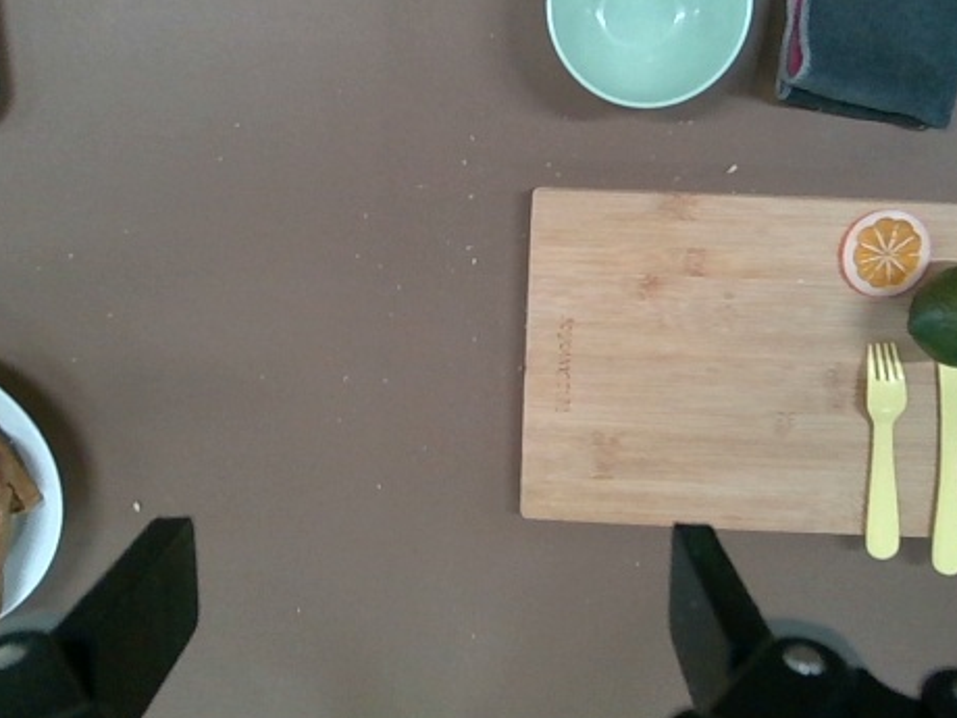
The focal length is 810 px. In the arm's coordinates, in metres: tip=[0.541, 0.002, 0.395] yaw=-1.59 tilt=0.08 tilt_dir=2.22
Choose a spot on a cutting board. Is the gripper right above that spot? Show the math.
Cutting board: pixel (695, 369)
Where the gripper would land: (509, 240)
Gap right in the picture ~ 0.127 m
Gap up in the picture ~ -0.088 m
Picture right, in the arm's axes = (cos(yaw), sin(yaw)) = (cos(-1.59), sin(-1.59)) = (-0.019, -1.000)
Picture up, in the arm's axes = (-sin(yaw), cos(yaw)) = (1.000, -0.019)
Move = gap right * picture right + gap up * picture up = 0.127 * (-0.019, -1.000) + (-0.088) * (1.000, -0.019) = (-0.090, -0.125) m
Target = tip + move = (0.541, 0.002) + (-0.090, -0.125) = (0.451, -0.123) m
Distance to move = sqrt((-0.090)**2 + (-0.125)**2) = 0.154 m
Lined up (within 0.02 m)? 0.154 >= 0.02, so no
